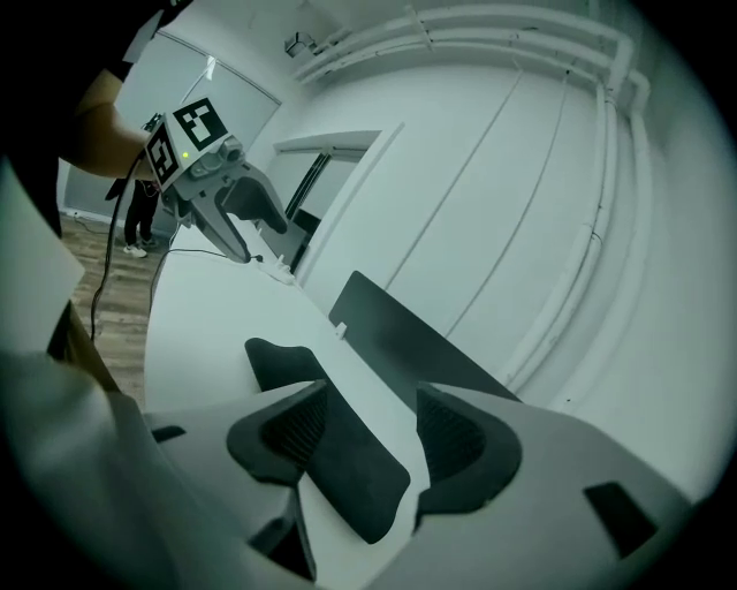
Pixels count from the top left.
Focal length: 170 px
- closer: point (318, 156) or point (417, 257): point (417, 257)
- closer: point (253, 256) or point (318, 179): point (253, 256)
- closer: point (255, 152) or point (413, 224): point (413, 224)
